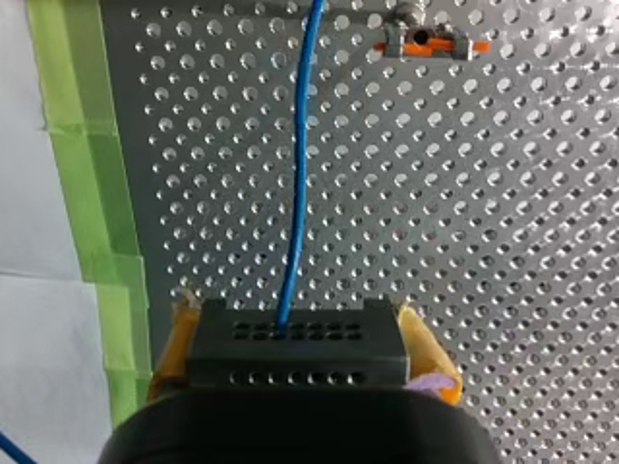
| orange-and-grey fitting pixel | (432,45) |
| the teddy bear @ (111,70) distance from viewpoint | not found |
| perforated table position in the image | (503,240) |
